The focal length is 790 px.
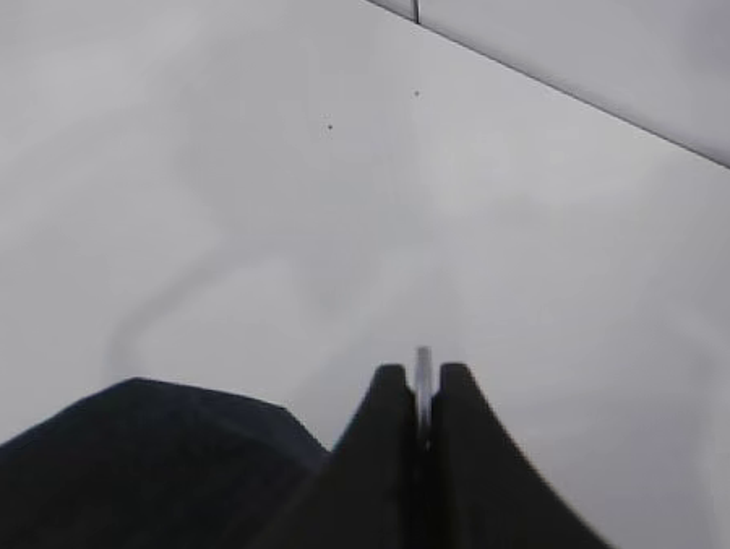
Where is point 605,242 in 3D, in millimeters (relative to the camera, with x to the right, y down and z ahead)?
(110, -14, 355)

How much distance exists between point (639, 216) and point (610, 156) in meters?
0.037

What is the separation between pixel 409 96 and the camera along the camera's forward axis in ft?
1.354

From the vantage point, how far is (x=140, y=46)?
45.3 cm

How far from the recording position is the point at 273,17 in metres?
0.451

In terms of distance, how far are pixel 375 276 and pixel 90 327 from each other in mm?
131

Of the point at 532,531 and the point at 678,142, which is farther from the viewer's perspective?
the point at 678,142

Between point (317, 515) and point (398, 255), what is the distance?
0.943 feet

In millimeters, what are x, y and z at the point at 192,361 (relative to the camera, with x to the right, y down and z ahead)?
(-75, 38, 355)

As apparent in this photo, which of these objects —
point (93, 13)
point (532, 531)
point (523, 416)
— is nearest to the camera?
point (532, 531)

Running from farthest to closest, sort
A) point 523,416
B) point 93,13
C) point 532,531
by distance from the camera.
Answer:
point 93,13
point 523,416
point 532,531

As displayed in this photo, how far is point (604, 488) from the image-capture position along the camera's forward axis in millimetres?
298

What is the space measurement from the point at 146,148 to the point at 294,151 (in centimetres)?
7.7

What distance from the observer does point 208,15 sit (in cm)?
45.7

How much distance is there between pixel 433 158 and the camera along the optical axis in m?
0.393

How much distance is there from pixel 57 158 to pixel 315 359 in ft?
0.609

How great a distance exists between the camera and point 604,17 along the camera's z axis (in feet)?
1.170

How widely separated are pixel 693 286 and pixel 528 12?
0.514 ft

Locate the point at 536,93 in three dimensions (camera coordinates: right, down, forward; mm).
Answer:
(88, -93, 402)

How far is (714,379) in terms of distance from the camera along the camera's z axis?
31.1 centimetres

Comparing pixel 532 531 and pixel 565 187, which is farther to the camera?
pixel 565 187

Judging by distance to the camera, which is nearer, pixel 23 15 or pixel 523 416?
pixel 523 416

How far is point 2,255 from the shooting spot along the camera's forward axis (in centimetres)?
40.3
